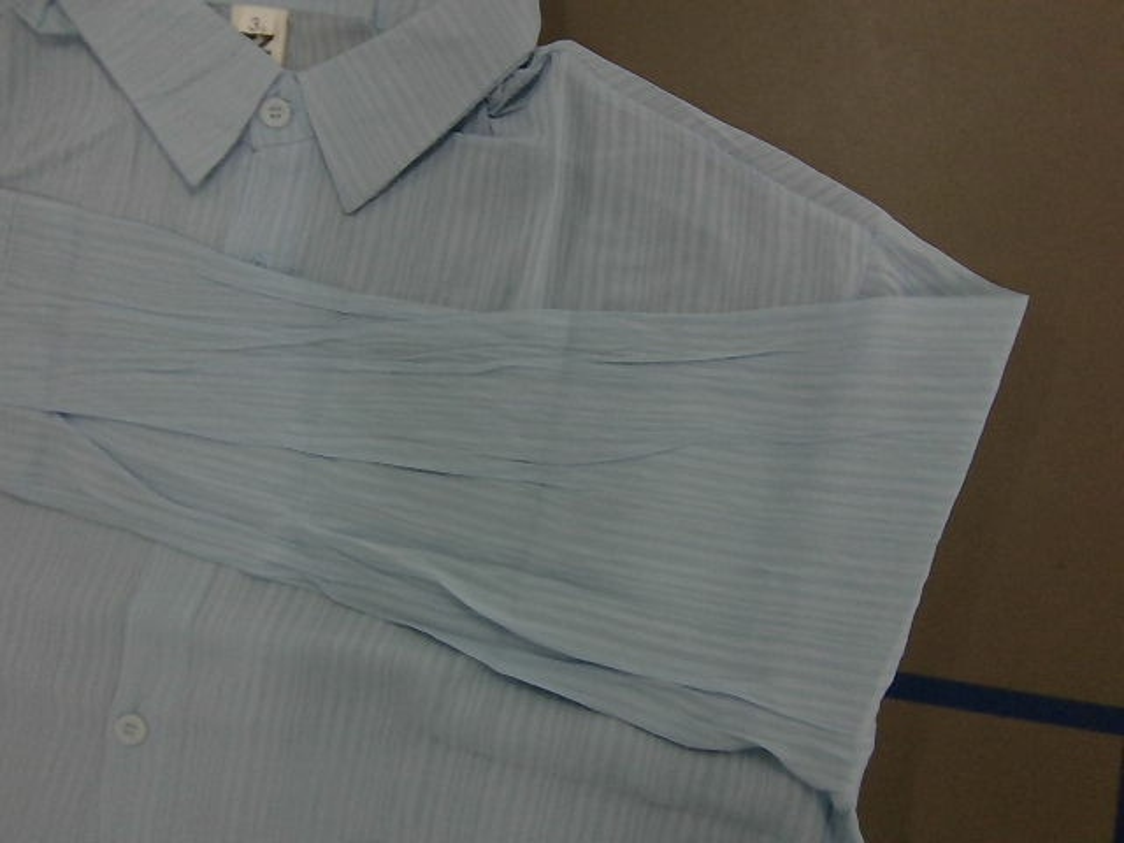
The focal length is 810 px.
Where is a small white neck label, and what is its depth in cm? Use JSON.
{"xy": [264, 30], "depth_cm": 34.0}
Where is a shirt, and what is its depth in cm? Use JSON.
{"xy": [424, 325], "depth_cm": 32.1}
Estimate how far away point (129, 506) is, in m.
0.324
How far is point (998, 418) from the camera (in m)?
0.302
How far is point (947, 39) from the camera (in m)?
0.319
